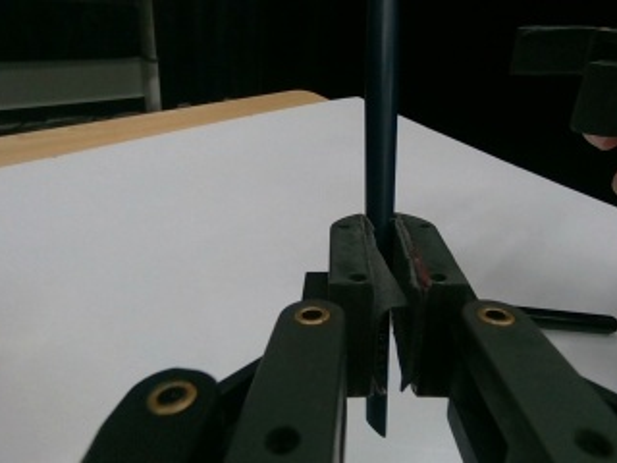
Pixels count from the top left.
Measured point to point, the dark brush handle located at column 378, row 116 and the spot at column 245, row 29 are 244.2 centimeters apart.
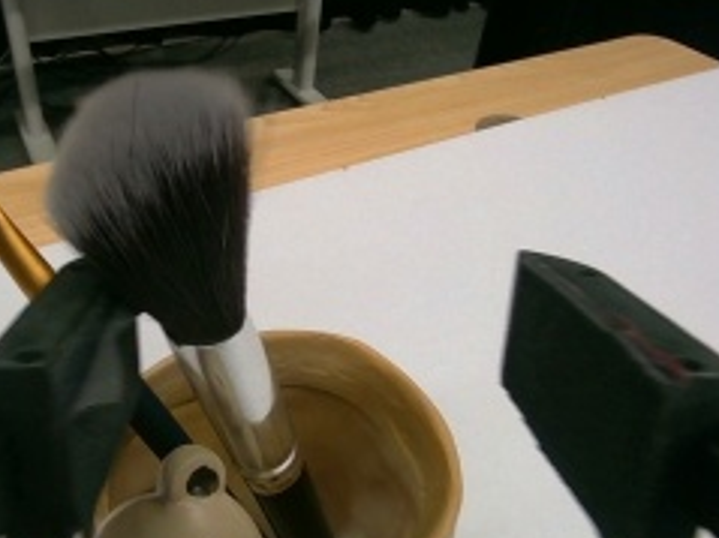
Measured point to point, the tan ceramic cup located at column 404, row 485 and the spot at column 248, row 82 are 194.7 centimeters apart.
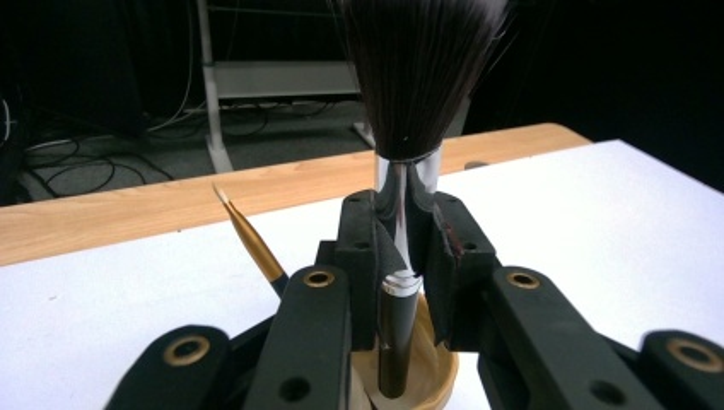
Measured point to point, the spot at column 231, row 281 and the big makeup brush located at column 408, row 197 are 20.4 centimeters apart.
